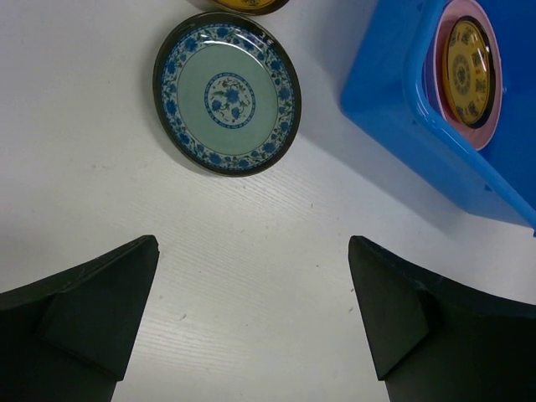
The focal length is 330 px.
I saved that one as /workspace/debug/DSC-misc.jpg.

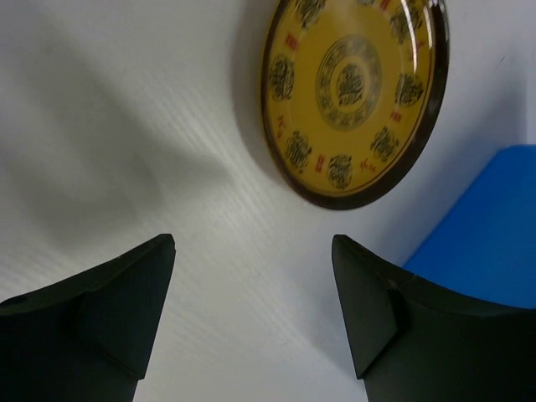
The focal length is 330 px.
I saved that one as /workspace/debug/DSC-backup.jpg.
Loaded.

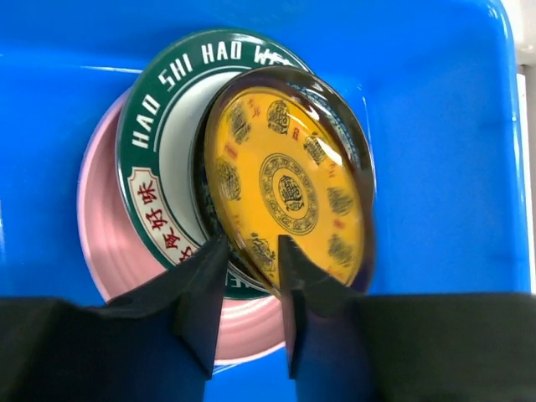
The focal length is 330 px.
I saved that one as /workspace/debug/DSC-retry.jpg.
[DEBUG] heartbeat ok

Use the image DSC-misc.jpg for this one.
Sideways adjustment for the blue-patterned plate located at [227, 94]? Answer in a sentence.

Measured sideways from the fingers, the position of the blue-patterned plate located at [227, 94] is 1.4 inches left.

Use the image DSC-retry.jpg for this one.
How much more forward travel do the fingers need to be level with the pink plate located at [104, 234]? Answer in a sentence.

The approach depth from the fingertips to the pink plate located at [104, 234] is about 0.6 inches.

